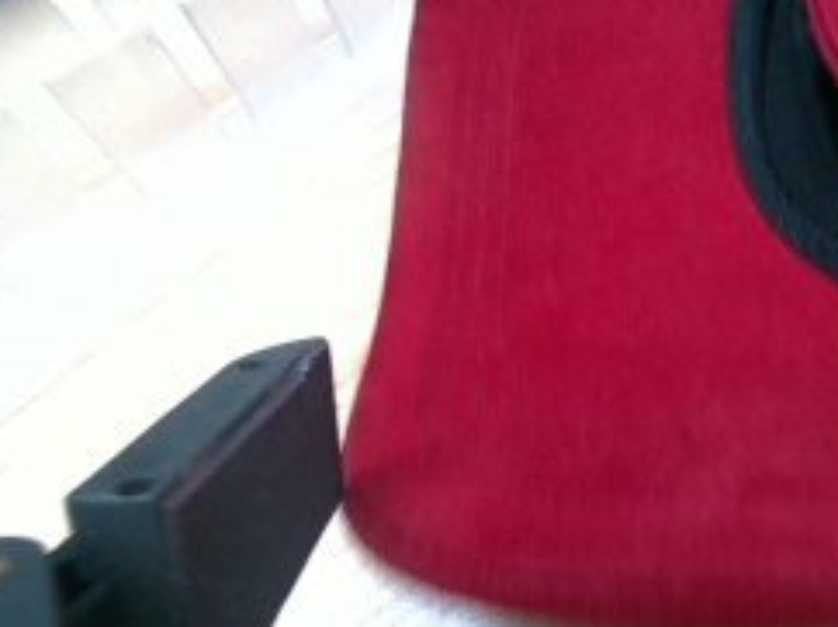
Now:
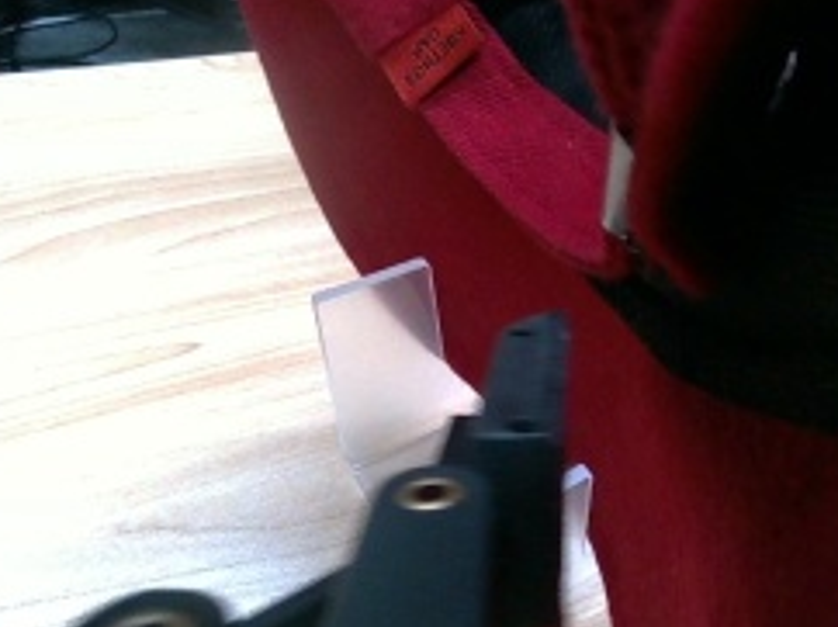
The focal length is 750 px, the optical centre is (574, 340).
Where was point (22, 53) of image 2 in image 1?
out of view
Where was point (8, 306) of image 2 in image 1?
out of view
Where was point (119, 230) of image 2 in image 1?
out of view
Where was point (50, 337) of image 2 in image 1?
out of view
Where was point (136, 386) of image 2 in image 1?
out of view
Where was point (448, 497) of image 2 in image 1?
on the gripper
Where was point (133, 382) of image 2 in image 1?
out of view
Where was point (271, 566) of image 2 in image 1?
out of view
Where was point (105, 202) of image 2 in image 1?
out of view
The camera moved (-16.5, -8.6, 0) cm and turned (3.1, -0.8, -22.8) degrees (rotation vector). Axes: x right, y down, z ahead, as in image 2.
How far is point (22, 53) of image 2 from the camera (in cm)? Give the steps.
Same point in image 1: out of view, so can't triangulate
Depth ≈ 140.7 cm
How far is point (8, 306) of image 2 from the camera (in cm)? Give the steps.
Same point in image 1: out of view, so can't triangulate
Depth ≈ 23.2 cm
